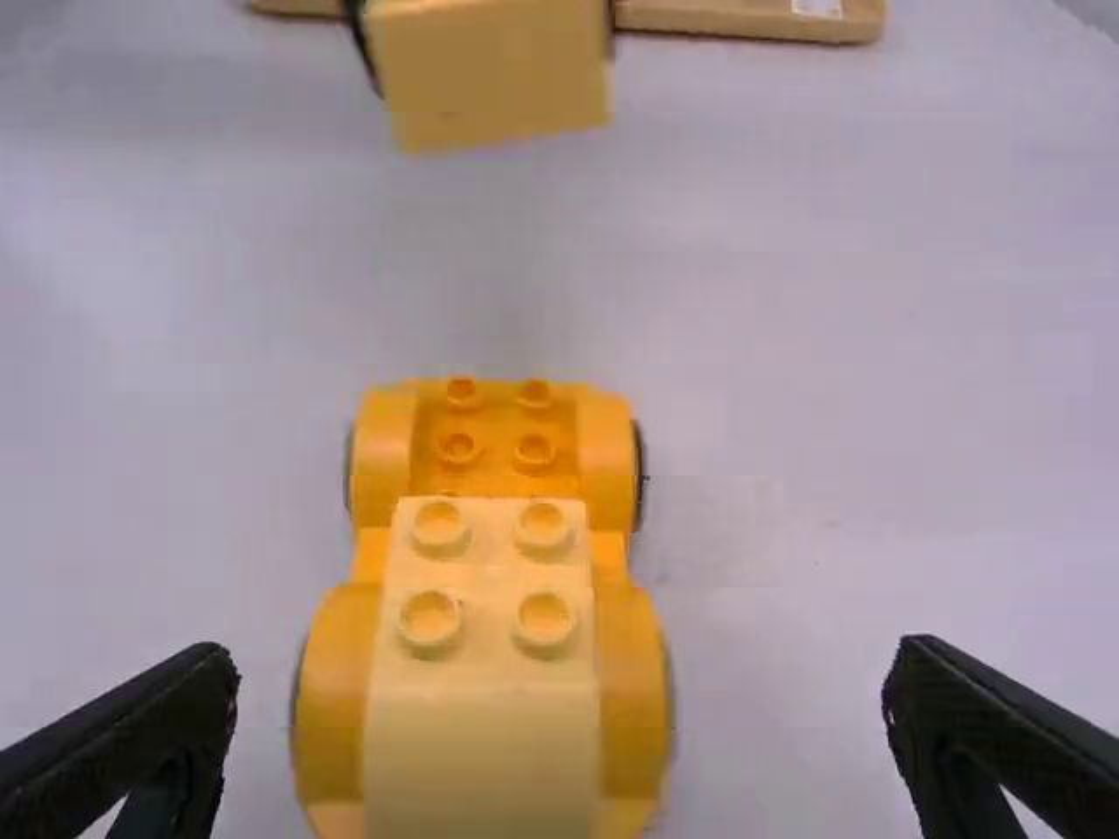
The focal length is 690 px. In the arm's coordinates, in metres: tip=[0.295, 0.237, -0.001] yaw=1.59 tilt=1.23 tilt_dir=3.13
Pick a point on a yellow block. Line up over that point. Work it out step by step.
Yellow block: pixel (483, 738)
Spot straight below the gripper: (566, 679)
Error right in the image ~ -0.011 m
Error up in the image ~ -0.007 m
Image right, in the arm's axes = (cos(yaw), sin(yaw)) = (cos(1.59), sin(1.59)) = (-0.019, 1.000)
Image up, in the arm's axes = (-sin(yaw), cos(yaw)) = (-1.000, -0.019)
Move = error right * image right + error up * image up = -0.011 * (-0.019, 1.000) + (-0.007) * (-1.000, -0.019) = (0.007, -0.011) m
Goal = tip + move = (0.295, 0.237) + (0.007, -0.011) = (0.302, 0.226) m
Length of the move = sqrt(0.007**2 + (-0.011)**2) = 0.013 m
Lined up to begin with (within 0.02 m)? 0.013 < 0.02, so yes
